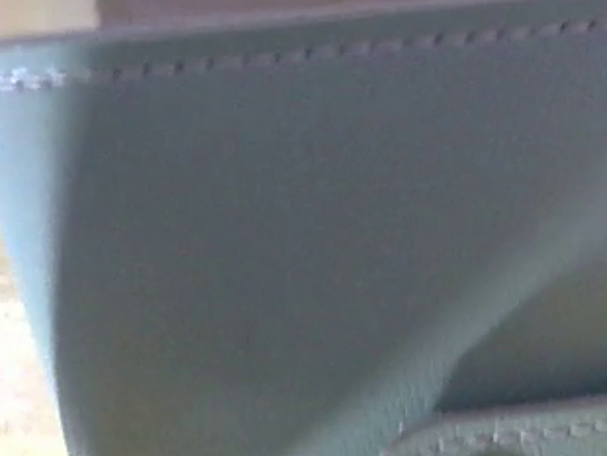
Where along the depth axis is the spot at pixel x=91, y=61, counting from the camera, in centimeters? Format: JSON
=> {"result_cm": 7.3}
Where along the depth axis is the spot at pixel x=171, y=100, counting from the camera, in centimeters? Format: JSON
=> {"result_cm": 7.3}
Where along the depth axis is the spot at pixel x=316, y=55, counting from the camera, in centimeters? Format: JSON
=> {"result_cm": 7.1}
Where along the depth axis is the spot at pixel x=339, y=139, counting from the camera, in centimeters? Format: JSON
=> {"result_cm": 7.3}
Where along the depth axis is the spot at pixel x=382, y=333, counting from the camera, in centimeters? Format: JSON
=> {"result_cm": 7.9}
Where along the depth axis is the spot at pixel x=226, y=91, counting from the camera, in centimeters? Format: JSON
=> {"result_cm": 7.3}
